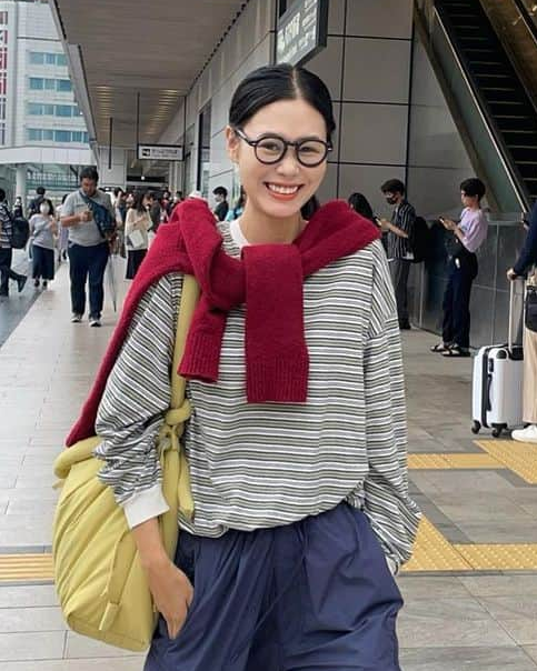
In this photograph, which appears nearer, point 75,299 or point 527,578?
point 527,578

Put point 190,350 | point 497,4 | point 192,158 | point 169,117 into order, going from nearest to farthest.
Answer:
point 190,350 → point 497,4 → point 192,158 → point 169,117

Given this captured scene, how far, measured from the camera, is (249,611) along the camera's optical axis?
8.85ft

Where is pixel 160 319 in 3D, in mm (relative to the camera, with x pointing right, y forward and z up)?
(-183, 2718, 26)

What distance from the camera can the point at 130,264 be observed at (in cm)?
2476

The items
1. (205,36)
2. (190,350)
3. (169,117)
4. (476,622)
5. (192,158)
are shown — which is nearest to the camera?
(190,350)

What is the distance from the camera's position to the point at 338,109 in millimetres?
20470

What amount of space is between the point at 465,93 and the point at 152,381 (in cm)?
1662

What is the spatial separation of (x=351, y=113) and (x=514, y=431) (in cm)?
1064

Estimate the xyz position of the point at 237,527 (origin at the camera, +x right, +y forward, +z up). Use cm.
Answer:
(-5, 269, -32)

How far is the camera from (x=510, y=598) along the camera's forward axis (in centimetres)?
626

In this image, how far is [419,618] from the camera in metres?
5.93

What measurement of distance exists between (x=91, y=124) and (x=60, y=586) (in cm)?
5753

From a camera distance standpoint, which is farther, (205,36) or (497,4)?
(205,36)

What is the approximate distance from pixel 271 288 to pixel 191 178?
36.3 m

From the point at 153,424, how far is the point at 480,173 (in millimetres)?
15811

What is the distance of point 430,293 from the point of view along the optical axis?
61.2ft

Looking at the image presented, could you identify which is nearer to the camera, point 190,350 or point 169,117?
point 190,350

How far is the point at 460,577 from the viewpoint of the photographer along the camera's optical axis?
6.63 meters

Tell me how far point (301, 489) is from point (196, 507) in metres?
0.19

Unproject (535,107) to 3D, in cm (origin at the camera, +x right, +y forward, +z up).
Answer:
(314, 1902, 267)

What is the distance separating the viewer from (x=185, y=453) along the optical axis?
2.79 m

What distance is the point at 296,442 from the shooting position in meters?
2.73
